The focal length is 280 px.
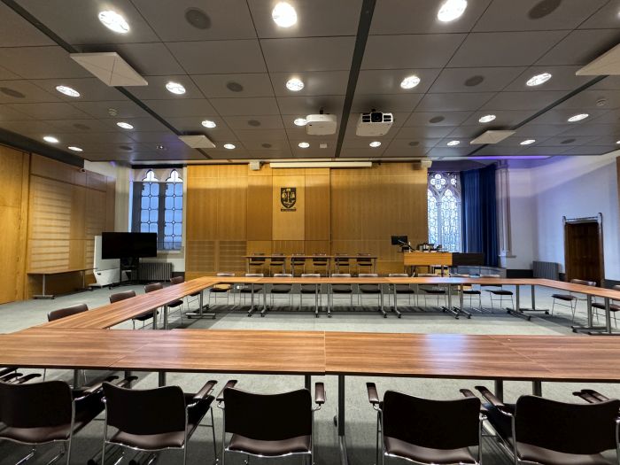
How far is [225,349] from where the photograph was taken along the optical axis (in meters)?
2.00

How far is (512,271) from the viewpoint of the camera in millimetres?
10531

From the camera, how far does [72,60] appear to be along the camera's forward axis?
344 centimetres

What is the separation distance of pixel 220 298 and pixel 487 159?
11.1 m

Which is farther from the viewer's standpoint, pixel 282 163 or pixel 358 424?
pixel 282 163

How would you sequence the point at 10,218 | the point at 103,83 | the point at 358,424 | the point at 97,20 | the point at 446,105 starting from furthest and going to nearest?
the point at 10,218
the point at 446,105
the point at 103,83
the point at 97,20
the point at 358,424

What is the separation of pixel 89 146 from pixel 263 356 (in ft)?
24.4

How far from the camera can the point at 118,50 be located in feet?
10.9

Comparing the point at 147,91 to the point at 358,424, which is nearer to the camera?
the point at 358,424

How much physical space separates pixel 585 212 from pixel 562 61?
7339 millimetres

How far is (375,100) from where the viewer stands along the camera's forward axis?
4.50 m

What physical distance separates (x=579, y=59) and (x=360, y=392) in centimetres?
476

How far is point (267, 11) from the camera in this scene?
2.74 m

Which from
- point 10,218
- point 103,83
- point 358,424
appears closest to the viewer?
point 358,424

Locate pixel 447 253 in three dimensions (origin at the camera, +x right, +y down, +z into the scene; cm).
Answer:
(387, 60, 780)

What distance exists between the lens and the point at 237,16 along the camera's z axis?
2779 millimetres

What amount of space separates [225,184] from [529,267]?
38.9ft

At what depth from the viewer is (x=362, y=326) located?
16.0 ft

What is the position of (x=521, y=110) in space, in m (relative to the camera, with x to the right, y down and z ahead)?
(3.65, -2.11, 4.79)

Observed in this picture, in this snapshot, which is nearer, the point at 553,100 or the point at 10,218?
the point at 553,100

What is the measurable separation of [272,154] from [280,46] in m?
4.18

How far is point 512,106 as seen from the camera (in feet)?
15.3

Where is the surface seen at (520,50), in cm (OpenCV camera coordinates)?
(247, -214, 326)
